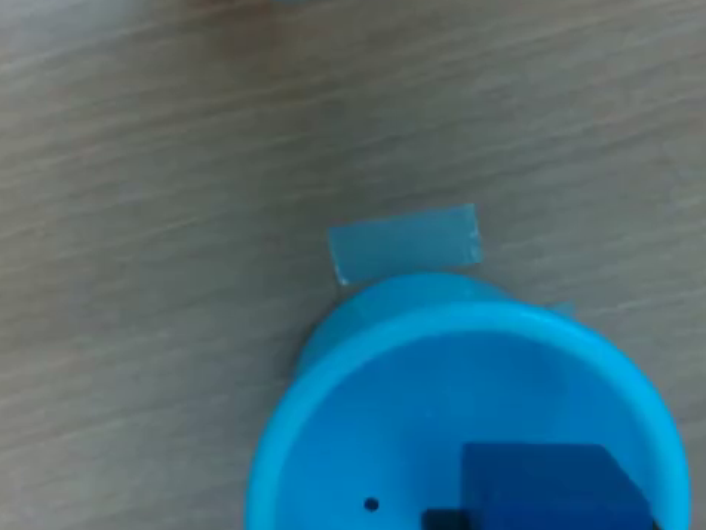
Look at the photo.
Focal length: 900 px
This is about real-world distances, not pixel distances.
range the spot at pixel 671,475 to the spot at pixel 589,104: 10.9 cm.
the spot at pixel 285,438 distance from lens: 19.8 cm.
distance from the spot at pixel 684,385 to the spot at pixel 125,118: 18.5 cm.
lens-to-spot at pixel 125,118 distance: 25.6 cm.
deeper object, the spot at pixel 589,104 vs the spot at pixel 671,475: The spot at pixel 589,104.
distance camera to the spot at pixel 690,410: 28.2 cm.
